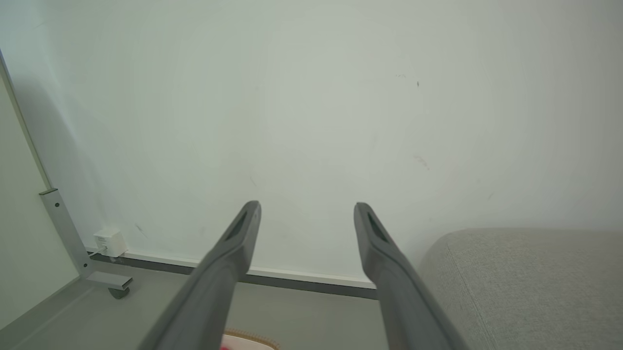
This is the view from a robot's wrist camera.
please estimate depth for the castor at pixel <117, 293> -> around 759 millimetres
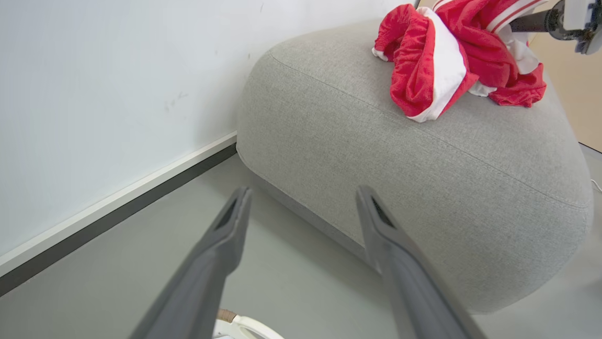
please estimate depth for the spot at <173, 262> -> around 460 millimetres
